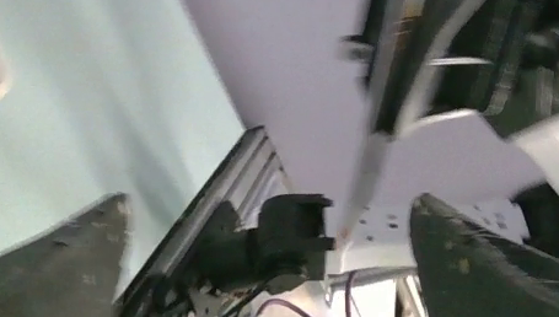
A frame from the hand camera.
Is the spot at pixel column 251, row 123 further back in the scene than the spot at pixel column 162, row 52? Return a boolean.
True
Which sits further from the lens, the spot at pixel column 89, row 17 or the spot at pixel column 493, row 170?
The spot at pixel column 493, row 170.
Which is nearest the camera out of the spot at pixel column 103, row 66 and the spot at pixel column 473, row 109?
The spot at pixel column 473, row 109.
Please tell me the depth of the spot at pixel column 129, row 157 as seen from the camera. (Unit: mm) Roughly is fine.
532 millimetres.
